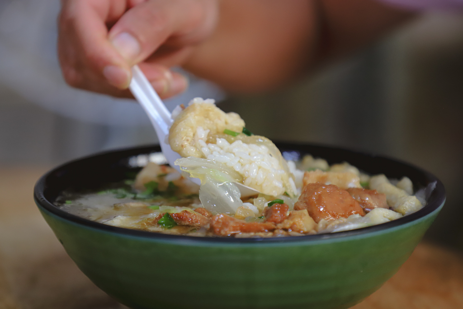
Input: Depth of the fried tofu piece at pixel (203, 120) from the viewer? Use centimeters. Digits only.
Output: 26.1
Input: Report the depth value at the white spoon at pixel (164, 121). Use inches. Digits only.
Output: 11.5
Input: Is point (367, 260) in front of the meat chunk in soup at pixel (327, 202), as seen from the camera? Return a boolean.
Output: True
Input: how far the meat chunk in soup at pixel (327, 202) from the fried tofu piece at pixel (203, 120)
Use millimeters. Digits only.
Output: 64
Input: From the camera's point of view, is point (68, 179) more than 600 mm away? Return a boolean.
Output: False
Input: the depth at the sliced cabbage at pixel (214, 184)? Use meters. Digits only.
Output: 0.241
